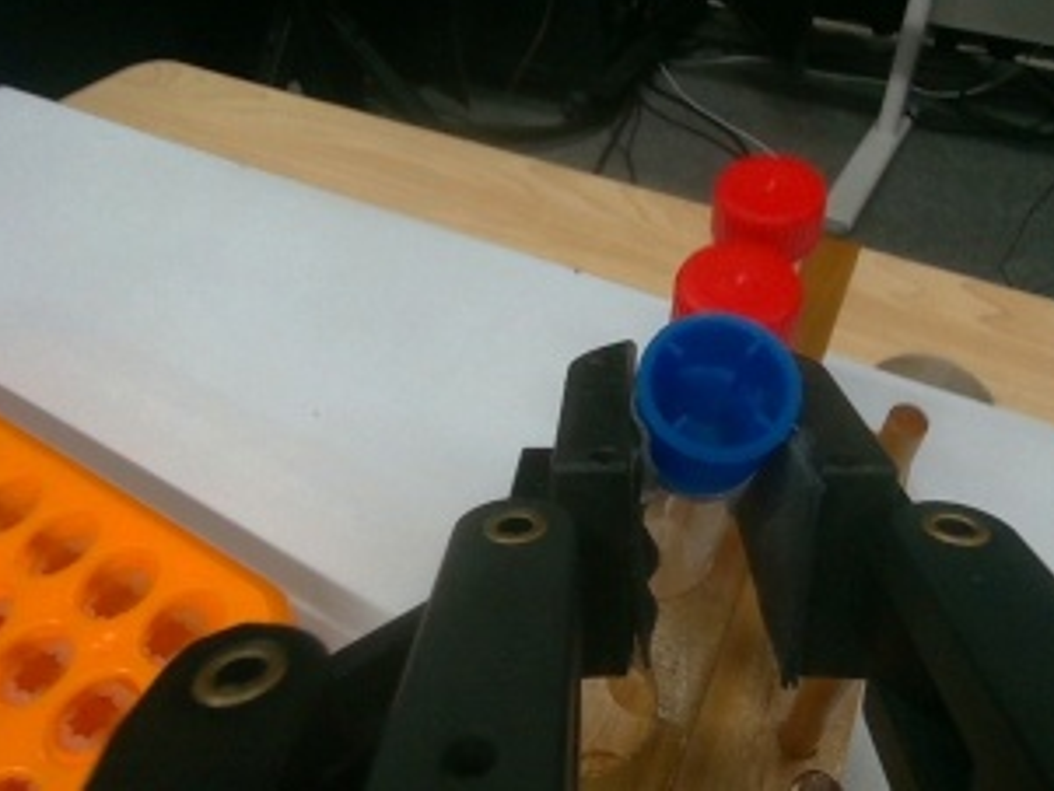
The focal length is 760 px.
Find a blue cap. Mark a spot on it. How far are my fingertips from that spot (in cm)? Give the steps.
Where the fingertips would meet: at (675, 427), depth ≈ 11.2 cm
Blue cap: at (716, 372), depth ≈ 9.1 cm
Forward = object depth − fingertip depth = 9.1 − 11.2 = -2.1 cm
Right of the fingertips ≈ 0.3 cm
Down from the fingertips ≈ -0.8 cm
Total distance = √(forward² + right² + down²) = √((-2.1)² + 0.3² + (-0.8)²) = 2.3 cm
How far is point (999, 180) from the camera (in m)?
1.461
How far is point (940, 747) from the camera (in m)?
0.062
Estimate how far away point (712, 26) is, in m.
1.928
